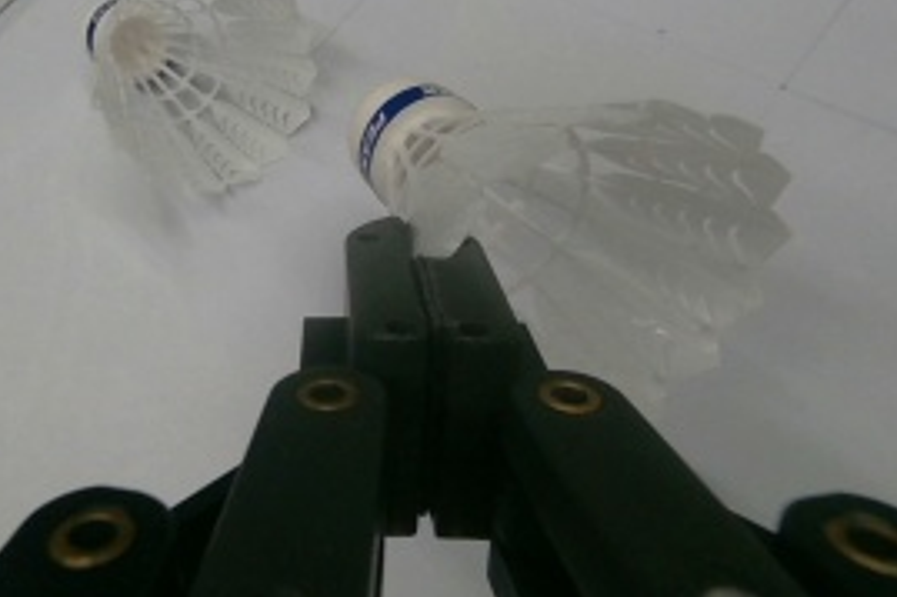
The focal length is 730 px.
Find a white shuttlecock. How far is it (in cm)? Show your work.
Position in the image: (201, 41)
Endpoints: (110, 127), (303, 20)
Apparent size = √((303 - 110)² + (127 - 20)²) = 221 px
Real size ≈ 6.9 cm
Depth = focal length × real size / apparent size = 730 × 6.9 / 221 = 22.8 cm
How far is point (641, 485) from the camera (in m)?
0.061
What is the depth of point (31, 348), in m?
0.207
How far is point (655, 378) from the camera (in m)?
0.142
